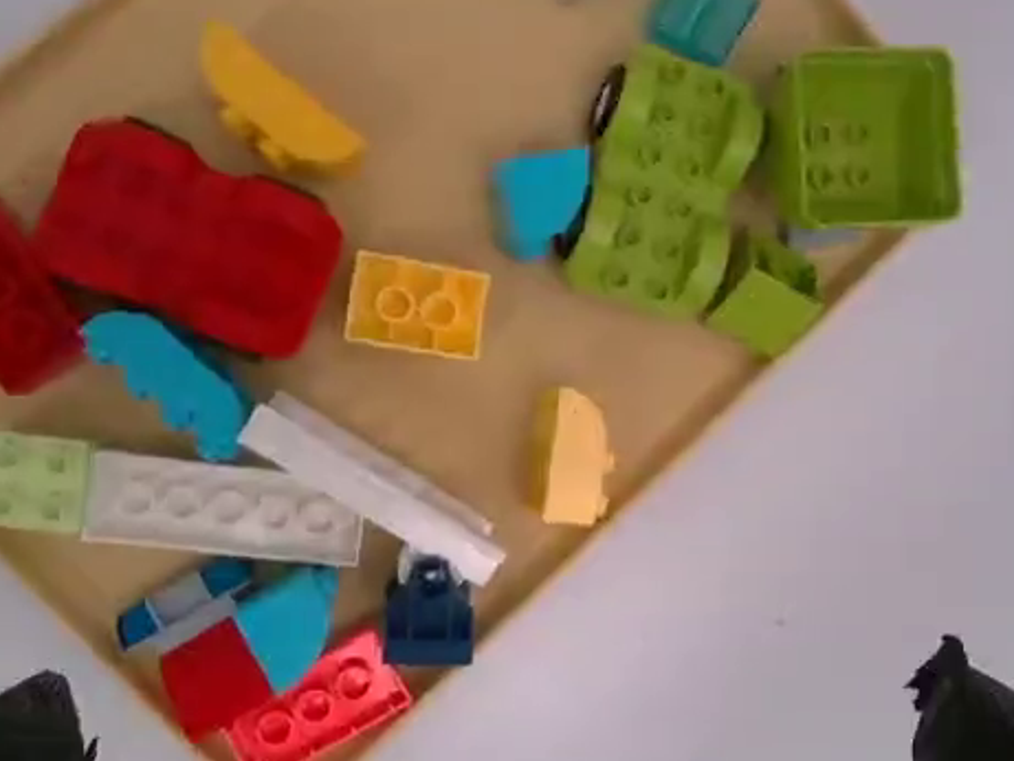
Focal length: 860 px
- For my lab report, what is the width of the yellow block at x=271, y=111 in centimetres?
= 2.6
- Along whichever side is longest, how long is the yellow block at x=271, y=111 in centimetres?
= 5.8
- how far away is the green block at x=36, y=473 from the camera in this shot
(in centimetres)
= 28.8
